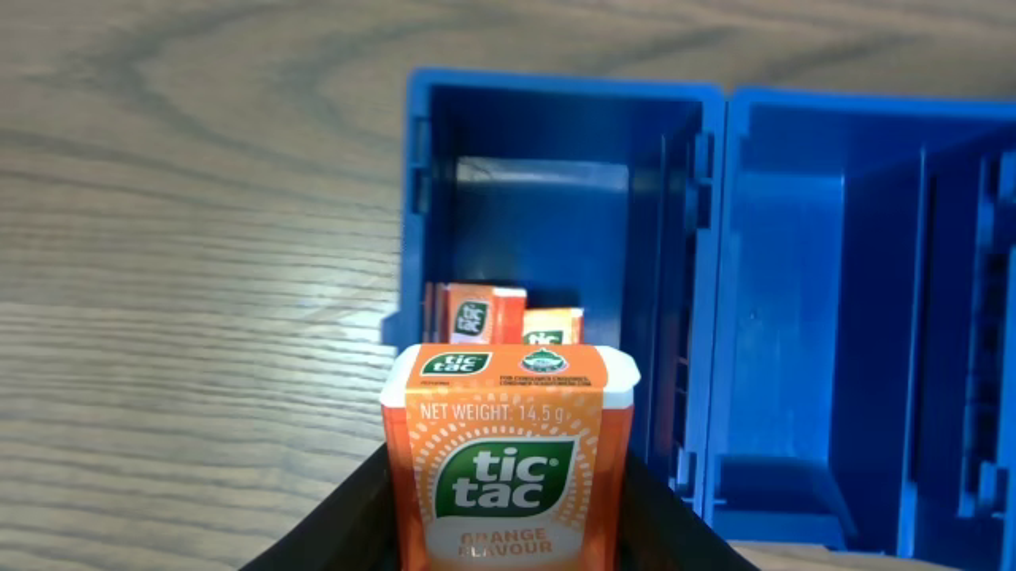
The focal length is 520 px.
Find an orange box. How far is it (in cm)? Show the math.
Pixel: (505, 413)
Opposite edges: (389, 457), (624, 457)
Span in the image = 624 − 389 = 235 px
Real span ≈ 3.4 cm
Depth = focal length × real span ÷ span in the image = 520 × 3.4 ÷ 235 = 7.5 cm
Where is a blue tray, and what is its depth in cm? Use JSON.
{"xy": [770, 229], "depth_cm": 23.7}
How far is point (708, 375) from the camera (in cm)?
15.9
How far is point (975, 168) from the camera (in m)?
0.173
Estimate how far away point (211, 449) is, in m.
0.243
